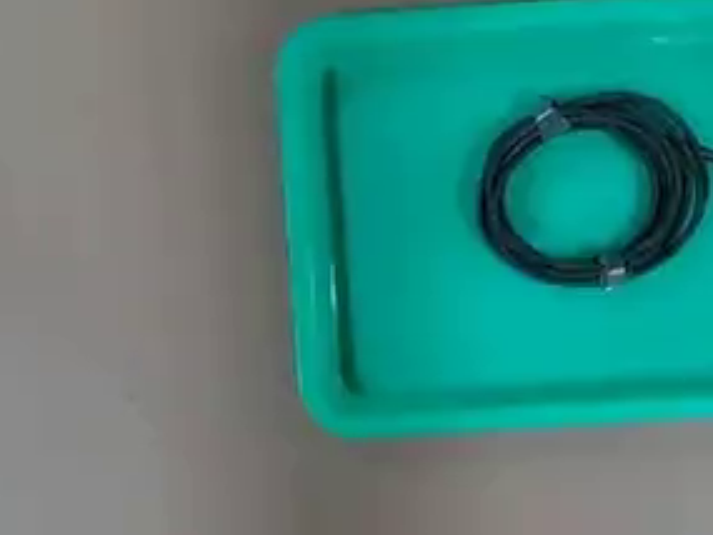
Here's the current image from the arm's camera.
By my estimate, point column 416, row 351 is 63.7 centimeters from the camera.
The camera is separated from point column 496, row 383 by 63.2 centimeters.
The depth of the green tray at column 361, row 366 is 64.0 centimeters.
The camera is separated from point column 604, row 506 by 62.1 centimeters.
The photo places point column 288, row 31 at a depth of 65.3 centimeters.
